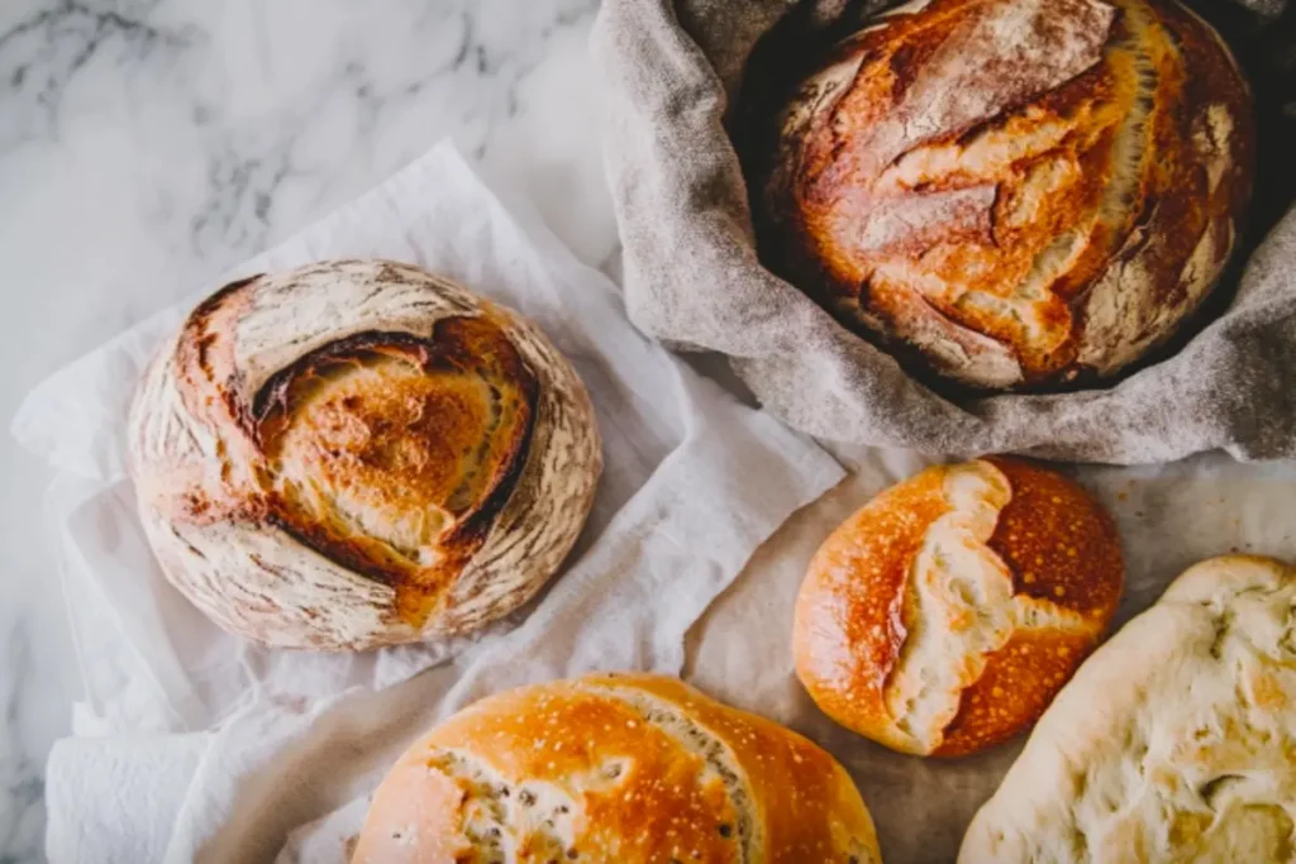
### Quick one: depth of the baked bread @ 360,454?
I'd estimate 78 cm.

### Report the point-to-point distance between the baked bread @ 360,454 and the spot at 392,230.
It's about 17 cm.

### Check whether the distance from the camera to the spot at 558,730 is below 150 cm.
yep

### More than 39 cm between the camera and the spot at 392,230?
yep

### How far is the spot at 430,376 away from the spot at 558,730?
About 17 cm apart.

